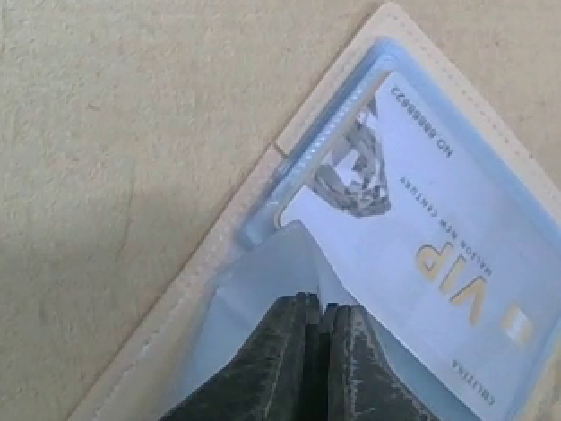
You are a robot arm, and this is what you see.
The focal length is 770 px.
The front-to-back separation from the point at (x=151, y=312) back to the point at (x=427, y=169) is 1.3 inches.
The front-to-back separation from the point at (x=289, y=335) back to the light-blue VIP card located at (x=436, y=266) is 3.2 inches.
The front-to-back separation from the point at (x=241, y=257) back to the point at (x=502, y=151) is 1.9 inches.
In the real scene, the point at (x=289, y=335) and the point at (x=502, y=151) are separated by 5.4 inches, point to point.
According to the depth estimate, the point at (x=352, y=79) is 8.0 inches from the camera.
